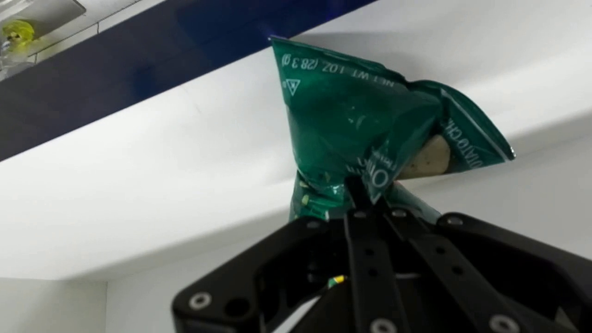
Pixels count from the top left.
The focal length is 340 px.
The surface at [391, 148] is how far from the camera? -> 144 mm
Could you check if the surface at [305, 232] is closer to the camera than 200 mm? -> yes
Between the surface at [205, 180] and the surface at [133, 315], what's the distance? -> 343 mm
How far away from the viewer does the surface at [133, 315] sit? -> 500 mm
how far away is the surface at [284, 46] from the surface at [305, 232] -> 88 mm
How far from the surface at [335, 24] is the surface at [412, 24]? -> 43 mm
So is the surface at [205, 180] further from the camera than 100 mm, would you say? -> yes
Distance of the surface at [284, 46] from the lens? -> 155 mm
